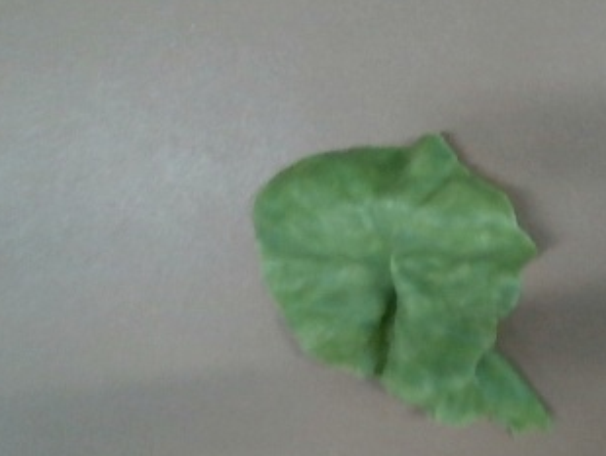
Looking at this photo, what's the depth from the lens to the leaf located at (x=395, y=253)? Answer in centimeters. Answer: About 29.5 cm from the camera.
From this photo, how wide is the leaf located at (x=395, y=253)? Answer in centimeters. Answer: 9.8 cm, roughly.
